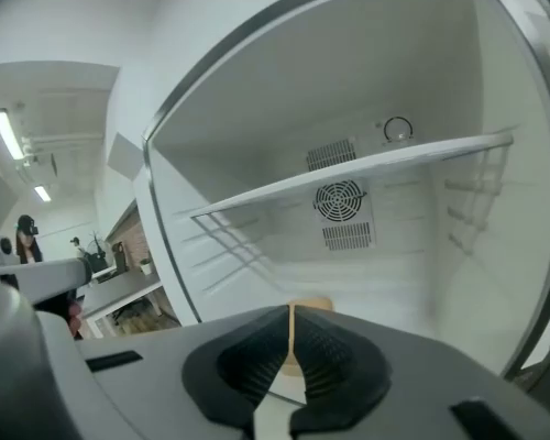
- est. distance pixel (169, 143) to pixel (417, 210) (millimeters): 400
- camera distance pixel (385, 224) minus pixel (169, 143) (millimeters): 38
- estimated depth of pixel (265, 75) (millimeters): 138
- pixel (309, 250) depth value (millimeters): 345
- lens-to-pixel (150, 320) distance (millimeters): 2056
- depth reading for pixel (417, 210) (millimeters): 218
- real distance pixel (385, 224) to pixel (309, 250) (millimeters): 161
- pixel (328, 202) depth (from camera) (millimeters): 290
